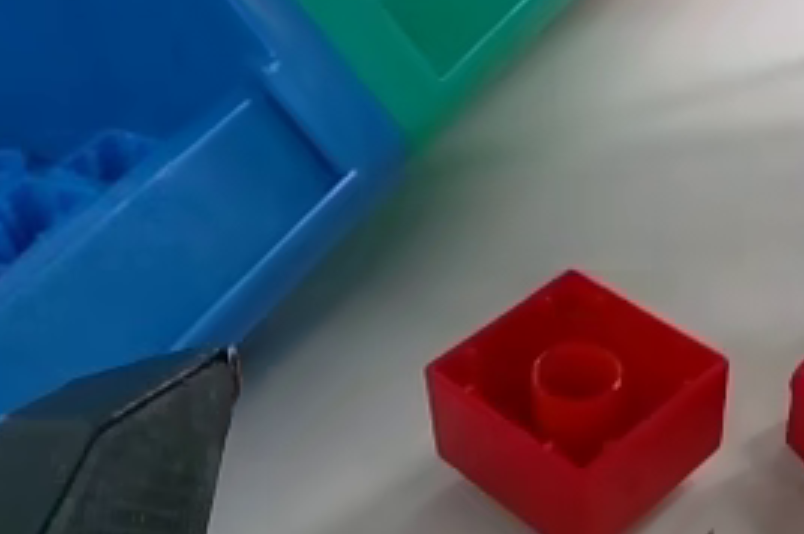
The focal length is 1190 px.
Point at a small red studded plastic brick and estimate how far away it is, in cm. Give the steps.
Pixel: (577, 406)
Edges: (484, 327), (677, 484)
Size in the image = sqrt((677 - 484)^2 + (484 - 327)^2) = 249 px
Physical size: about 3.7 cm
Distance = focal length * physical size / size in the image = 1190 * 3.7 / 249 = 17.7 cm
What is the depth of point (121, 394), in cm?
8.4
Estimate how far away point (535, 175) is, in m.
0.25
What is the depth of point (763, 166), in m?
0.25
